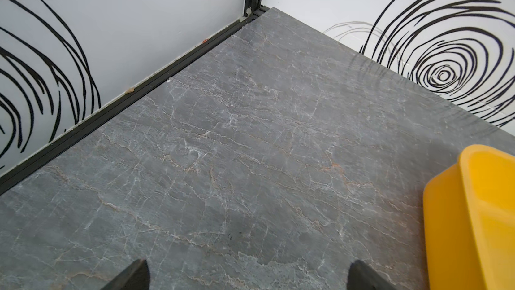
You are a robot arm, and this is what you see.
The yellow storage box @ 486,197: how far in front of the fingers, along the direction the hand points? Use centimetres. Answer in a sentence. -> In the gripper's forward direction, the gap from the tips to the yellow storage box @ 486,197 measures 15.0 cm.
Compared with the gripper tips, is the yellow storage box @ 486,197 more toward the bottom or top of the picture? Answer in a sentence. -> The yellow storage box @ 486,197 is nearer the top of the picture than the gripper tips.
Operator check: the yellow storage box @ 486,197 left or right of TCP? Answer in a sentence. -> Compared with the jaws, the yellow storage box @ 486,197 is off to the right.
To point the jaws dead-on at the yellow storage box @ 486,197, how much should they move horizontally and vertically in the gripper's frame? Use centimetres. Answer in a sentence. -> To line the gripper up with the yellow storage box @ 486,197 in its own frame, it should move 30.9 cm right and 8.6 cm down.
